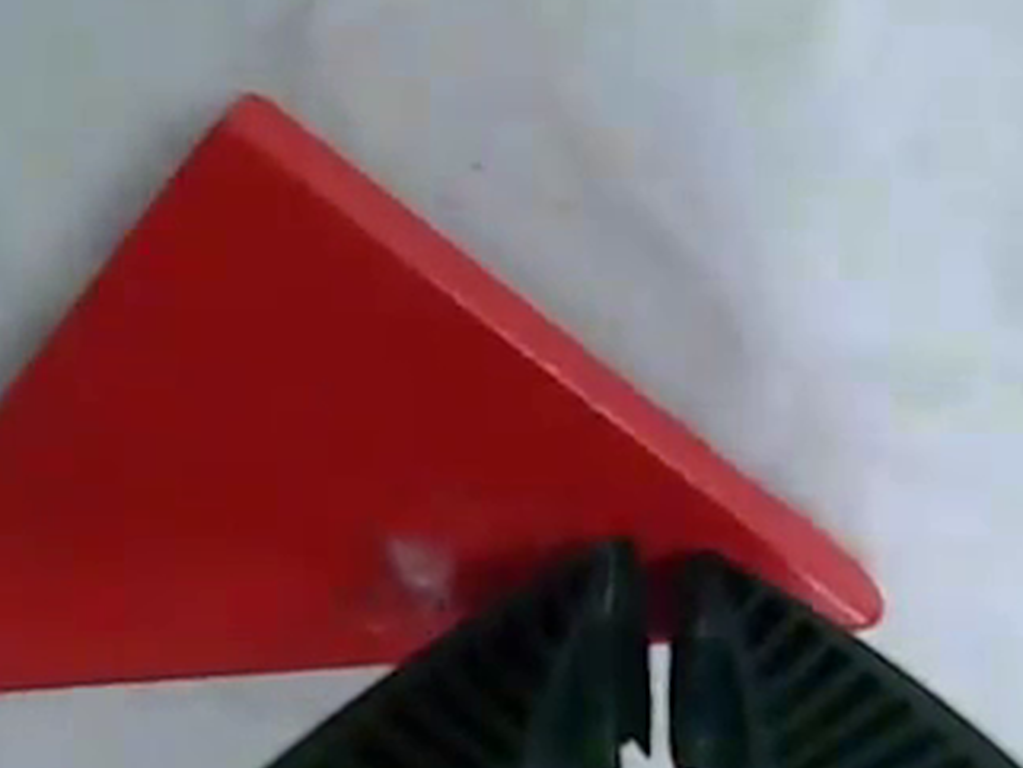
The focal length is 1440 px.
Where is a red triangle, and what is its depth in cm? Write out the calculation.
Pixel: (297, 431)
Edge pixels: (294, 122), (334, 665)
Span in pixels = √((334 − 294)² + (665 − 122)²) = 544 px
Real span ≈ 4.8 cm
Distance = focal length × real span ÷ span in pixels = 1440 × 4.8 ÷ 544 = 12.7 cm
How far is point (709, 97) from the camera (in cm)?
12.4
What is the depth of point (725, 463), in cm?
13.1
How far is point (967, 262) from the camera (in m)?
0.13
